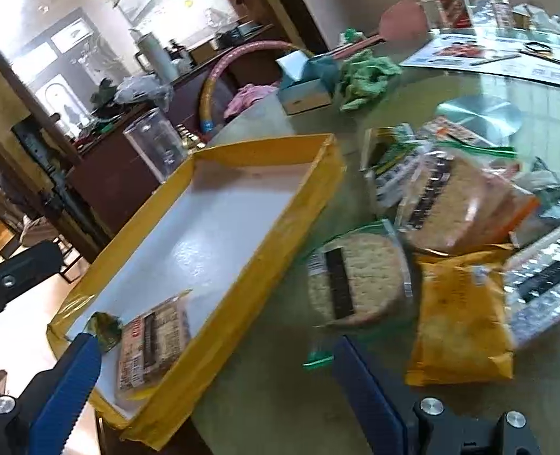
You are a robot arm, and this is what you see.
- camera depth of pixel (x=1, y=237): 3.57 m.
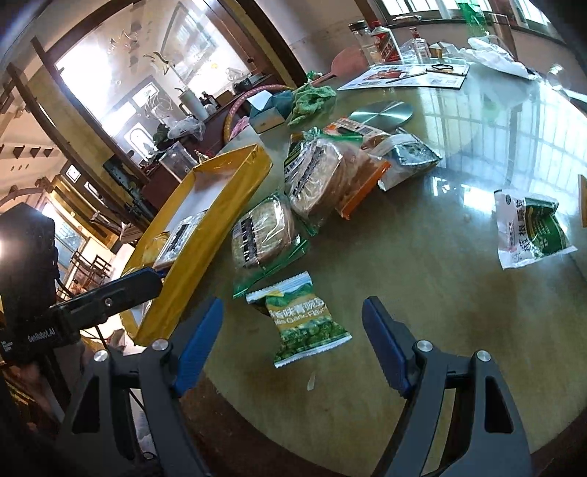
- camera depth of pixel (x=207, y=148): 1.31 m.
